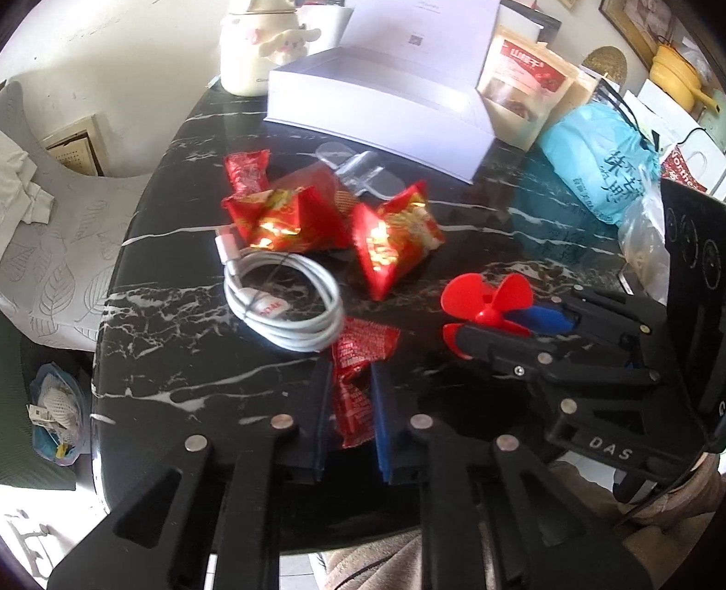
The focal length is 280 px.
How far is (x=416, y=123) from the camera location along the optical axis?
21.0 centimetres

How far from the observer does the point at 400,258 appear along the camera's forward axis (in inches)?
5.50

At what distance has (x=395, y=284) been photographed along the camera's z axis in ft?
0.541

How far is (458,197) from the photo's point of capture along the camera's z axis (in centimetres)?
22.7

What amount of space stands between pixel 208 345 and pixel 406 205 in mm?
132

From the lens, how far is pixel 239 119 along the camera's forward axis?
0.232 meters

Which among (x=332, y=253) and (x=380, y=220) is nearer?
(x=380, y=220)

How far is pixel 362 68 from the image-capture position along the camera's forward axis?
32.9 centimetres

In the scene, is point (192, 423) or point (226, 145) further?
point (226, 145)

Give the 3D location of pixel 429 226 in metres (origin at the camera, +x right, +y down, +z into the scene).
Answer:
(0.039, -0.040, 0.158)

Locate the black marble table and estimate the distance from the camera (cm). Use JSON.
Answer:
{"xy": [176, 344], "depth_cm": 11.8}

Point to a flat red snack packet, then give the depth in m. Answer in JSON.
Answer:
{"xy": [356, 349], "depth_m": 0.130}

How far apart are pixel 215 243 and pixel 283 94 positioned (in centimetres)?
16.7

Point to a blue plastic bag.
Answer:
(605,169)

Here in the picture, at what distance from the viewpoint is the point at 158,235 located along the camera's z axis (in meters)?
0.146

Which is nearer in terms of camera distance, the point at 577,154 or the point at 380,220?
the point at 380,220

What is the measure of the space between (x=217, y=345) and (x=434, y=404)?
11.2 centimetres

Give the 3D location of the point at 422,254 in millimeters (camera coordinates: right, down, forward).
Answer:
(32, -22, 149)

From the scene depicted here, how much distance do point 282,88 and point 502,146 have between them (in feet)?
1.000

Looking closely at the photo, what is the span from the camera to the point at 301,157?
21.1 centimetres

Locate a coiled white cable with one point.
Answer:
(282, 300)
